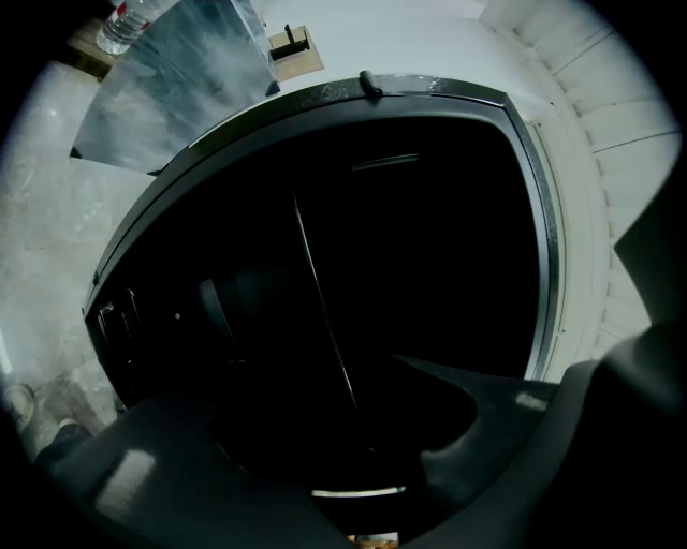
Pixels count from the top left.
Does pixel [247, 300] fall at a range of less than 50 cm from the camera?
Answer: Yes.
